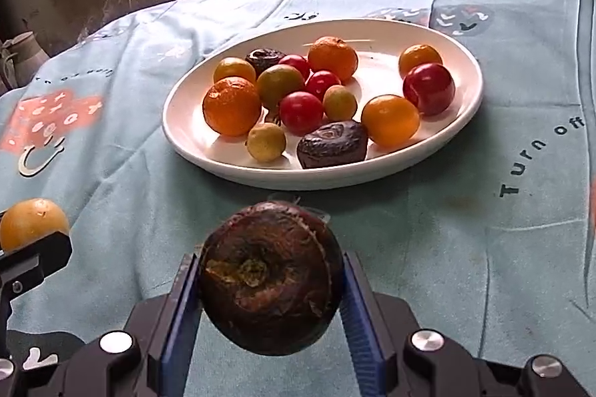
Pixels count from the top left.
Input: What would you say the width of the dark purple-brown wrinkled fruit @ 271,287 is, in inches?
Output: about 1.6in
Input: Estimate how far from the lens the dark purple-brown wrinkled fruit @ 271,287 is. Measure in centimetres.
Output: about 10.3cm
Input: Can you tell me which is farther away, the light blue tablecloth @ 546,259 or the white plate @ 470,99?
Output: the white plate
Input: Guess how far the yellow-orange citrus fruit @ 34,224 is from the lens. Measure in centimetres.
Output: about 17.0cm
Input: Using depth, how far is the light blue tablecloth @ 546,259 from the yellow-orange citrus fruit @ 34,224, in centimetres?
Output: about 25.3cm
